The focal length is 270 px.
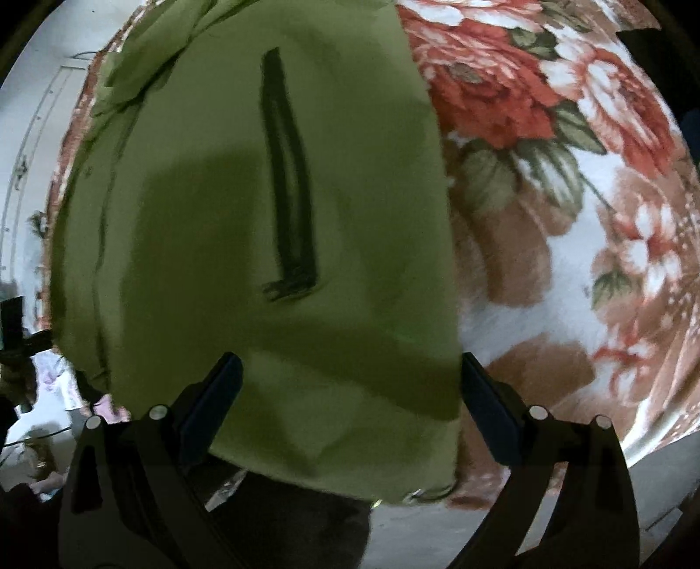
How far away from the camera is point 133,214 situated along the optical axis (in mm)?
183

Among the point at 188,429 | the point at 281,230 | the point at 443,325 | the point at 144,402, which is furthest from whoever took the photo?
the point at 144,402

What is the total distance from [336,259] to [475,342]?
7.7 centimetres

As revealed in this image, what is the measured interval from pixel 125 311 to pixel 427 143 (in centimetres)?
26.5

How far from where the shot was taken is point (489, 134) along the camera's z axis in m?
0.114

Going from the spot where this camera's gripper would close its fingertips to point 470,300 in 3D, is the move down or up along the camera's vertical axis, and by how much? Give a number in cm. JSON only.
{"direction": "up", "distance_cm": 2.9}

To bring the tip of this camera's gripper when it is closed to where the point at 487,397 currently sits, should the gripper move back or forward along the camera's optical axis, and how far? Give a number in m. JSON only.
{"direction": "back", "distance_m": 0.047}

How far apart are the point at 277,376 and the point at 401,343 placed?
2.64 inches

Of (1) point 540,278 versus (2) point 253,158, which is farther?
(2) point 253,158

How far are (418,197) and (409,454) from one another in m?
0.125

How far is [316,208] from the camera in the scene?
134 mm

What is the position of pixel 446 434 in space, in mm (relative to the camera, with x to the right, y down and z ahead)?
(45, 71, 108)

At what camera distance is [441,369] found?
0.111m

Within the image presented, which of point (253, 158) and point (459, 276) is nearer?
point (459, 276)

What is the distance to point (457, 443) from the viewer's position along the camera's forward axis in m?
0.107

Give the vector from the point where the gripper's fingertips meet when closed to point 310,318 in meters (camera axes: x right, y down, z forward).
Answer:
(-0.021, -0.019, 0.002)

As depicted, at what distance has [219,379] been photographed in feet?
0.298

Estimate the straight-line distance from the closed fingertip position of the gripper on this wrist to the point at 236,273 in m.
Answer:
0.080

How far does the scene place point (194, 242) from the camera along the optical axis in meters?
0.156

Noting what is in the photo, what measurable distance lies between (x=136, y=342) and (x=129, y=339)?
13 millimetres

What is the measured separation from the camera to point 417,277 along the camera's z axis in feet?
0.385

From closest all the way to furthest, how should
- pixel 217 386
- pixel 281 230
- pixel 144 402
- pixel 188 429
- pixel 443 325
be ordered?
pixel 188 429
pixel 217 386
pixel 443 325
pixel 281 230
pixel 144 402

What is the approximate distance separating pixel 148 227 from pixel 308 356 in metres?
0.176

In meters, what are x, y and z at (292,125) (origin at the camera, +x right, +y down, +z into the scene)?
(-0.035, -0.095, 0.140)

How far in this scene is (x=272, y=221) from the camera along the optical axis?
139 millimetres

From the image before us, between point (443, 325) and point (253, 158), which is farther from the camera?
point (253, 158)

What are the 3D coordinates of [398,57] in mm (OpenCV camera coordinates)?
(29, -137, 118)
